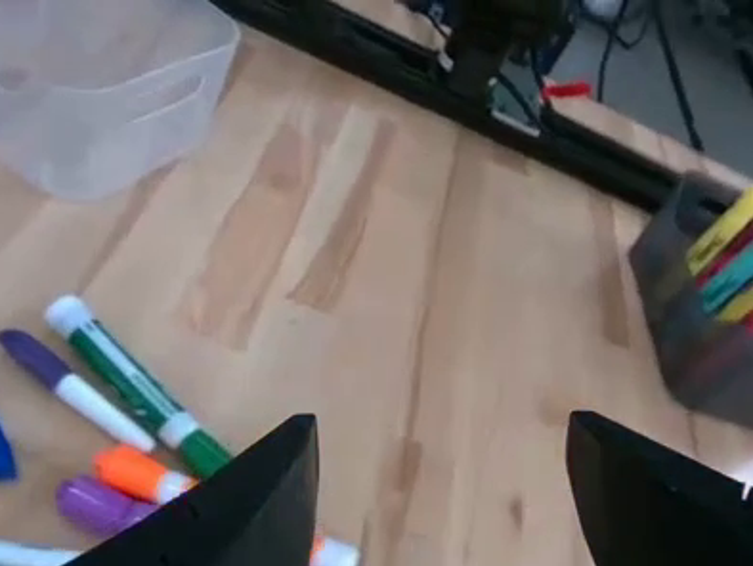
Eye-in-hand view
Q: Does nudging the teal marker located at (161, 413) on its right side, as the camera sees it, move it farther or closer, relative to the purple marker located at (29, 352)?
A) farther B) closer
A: B
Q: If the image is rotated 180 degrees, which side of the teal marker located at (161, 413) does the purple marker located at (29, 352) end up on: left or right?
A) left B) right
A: B
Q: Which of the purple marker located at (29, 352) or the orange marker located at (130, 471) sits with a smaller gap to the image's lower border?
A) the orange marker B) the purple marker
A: A
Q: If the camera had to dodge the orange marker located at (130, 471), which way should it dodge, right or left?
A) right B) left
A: A
